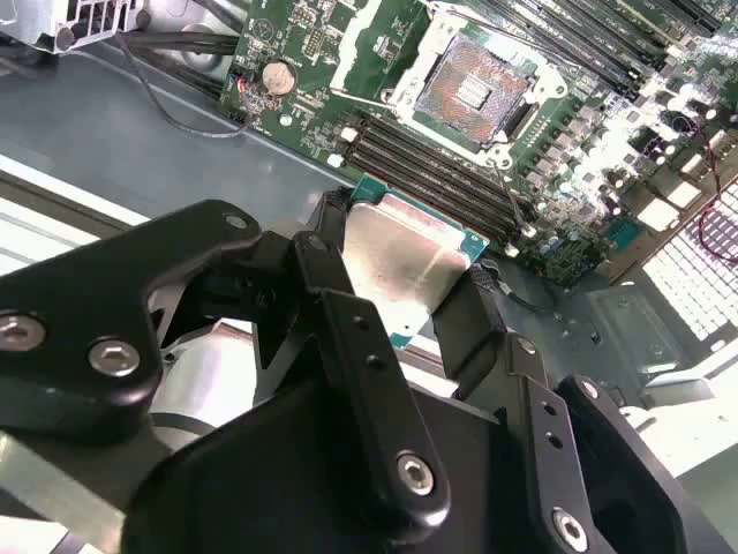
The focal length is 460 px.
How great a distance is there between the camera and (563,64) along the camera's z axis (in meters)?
0.28

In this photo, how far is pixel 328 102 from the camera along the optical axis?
298 millimetres

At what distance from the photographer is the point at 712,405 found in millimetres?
241

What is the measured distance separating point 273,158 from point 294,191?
35 millimetres

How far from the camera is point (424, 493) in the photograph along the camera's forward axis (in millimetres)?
62

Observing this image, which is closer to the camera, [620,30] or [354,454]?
[354,454]

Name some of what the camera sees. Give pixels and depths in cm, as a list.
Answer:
- green motherboard [301,35]: 27.6 cm
- cpu [405,256]: 14.6 cm

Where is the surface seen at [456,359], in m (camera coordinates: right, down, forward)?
(0.026, 0.026, 0.136)

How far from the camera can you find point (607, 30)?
10.50 inches

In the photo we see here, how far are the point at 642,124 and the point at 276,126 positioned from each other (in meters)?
0.24

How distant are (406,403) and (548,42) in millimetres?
272

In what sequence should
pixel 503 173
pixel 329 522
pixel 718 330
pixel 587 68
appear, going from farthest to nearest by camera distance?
pixel 503 173 → pixel 587 68 → pixel 718 330 → pixel 329 522

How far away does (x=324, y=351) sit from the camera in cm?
8.4

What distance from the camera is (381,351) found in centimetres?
8.4

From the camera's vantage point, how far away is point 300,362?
9.4 centimetres

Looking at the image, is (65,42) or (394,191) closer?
(394,191)

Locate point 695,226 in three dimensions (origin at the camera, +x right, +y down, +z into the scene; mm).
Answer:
(214, -30, 294)
